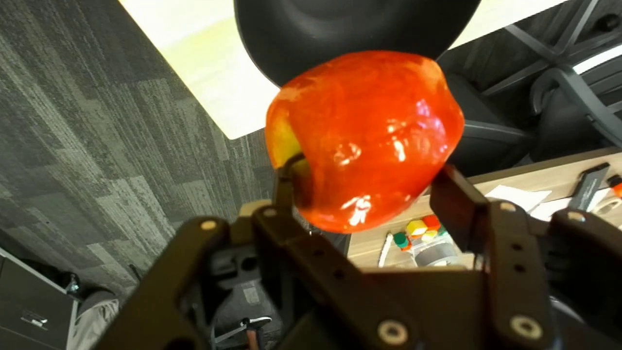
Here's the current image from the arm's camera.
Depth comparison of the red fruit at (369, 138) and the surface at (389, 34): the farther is the surface at (389, 34).
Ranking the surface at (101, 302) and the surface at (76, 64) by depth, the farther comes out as the surface at (101, 302).
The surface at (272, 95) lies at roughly 34.4 centimetres from the camera.
